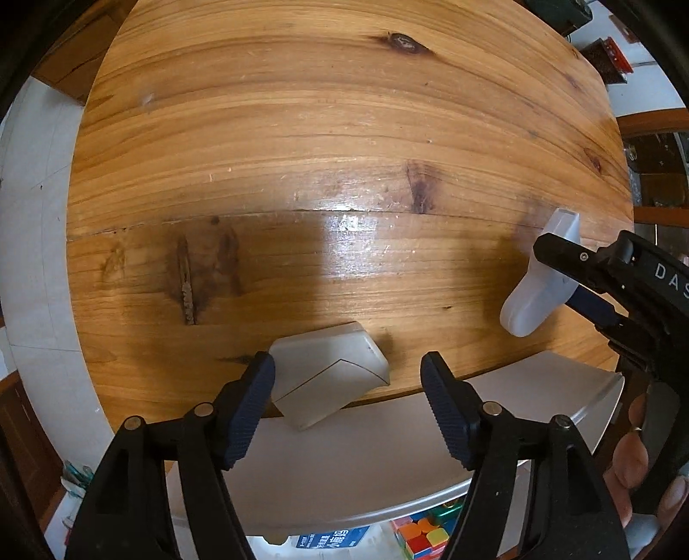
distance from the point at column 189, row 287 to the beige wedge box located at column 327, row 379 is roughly 3.4 inches
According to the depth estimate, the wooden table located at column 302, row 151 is 4.8 inches from the camera.
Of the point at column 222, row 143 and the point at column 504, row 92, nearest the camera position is the point at column 222, row 143.
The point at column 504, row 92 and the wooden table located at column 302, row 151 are 6.7 inches apart.
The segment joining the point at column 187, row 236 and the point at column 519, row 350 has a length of 9.5 inches.
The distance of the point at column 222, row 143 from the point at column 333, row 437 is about 6.3 inches.
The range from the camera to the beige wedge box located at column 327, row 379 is 4.7 inches.
